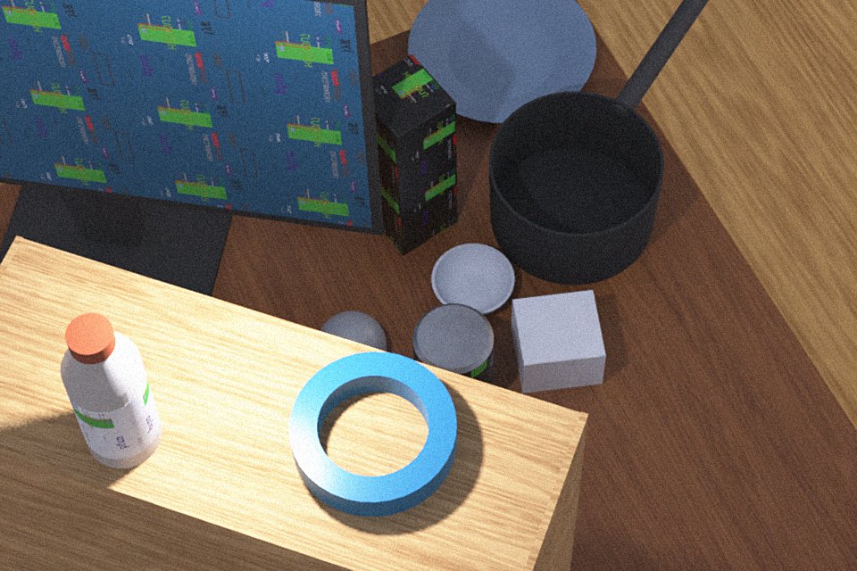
Please work out how wide the box seen at <558, 341> is.
0.3 feet
Who's closer to the camera, the pot seen at <582, 175> or the bottle seen at <110, 393>?
the bottle
How distant is the bottle seen at <110, 393> from the pot seen at <582, 175>?
2.7 feet
